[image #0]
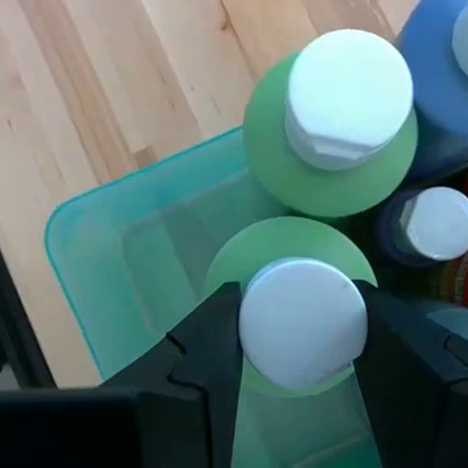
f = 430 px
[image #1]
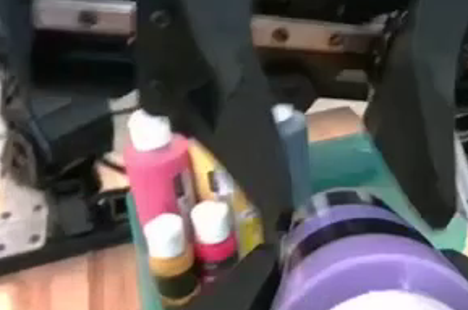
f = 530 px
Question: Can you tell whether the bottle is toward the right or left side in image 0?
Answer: right

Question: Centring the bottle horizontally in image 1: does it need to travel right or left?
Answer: right

